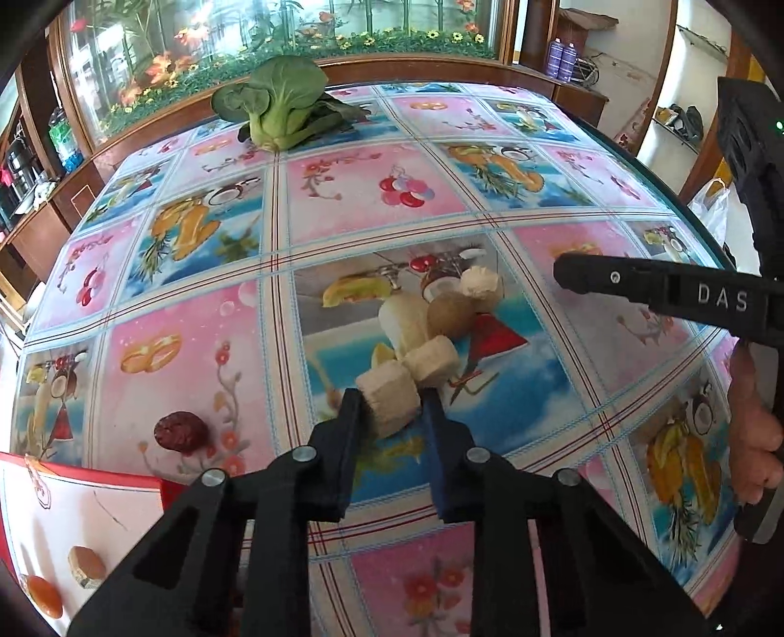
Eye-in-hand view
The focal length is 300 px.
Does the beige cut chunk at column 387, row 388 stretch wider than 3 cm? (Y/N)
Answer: N.
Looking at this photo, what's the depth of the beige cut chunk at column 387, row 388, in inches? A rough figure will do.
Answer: Close to 4 in.
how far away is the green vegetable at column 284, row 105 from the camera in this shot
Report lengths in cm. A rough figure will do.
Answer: That's 22 cm.
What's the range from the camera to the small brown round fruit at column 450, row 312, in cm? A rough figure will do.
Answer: 13 cm.
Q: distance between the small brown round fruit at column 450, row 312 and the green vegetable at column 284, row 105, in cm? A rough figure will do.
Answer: Roughly 25 cm.
